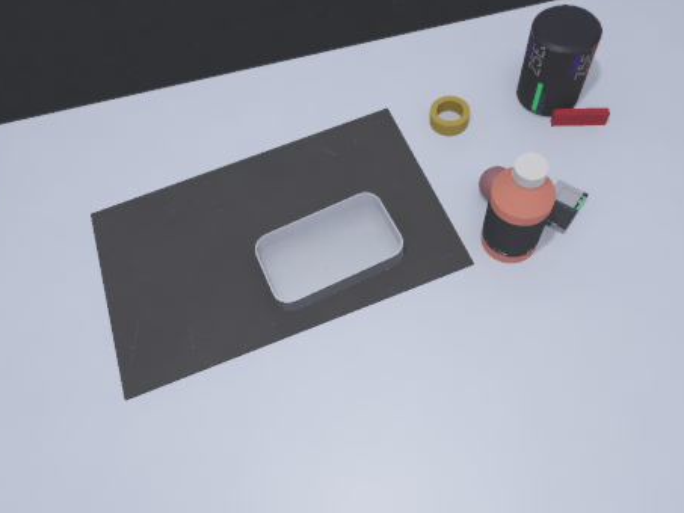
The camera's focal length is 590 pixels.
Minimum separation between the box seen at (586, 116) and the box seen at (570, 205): 8.3 centimetres
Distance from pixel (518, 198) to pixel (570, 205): 13.6 centimetres
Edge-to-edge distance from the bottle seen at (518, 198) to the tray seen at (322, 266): 8.6 centimetres
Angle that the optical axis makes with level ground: 63 deg
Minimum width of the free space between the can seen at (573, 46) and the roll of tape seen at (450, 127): 6.6 centimetres
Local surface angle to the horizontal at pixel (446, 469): 0 deg
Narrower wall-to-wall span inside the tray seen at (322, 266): 8.4 centimetres
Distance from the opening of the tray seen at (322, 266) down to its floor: 2.2 centimetres
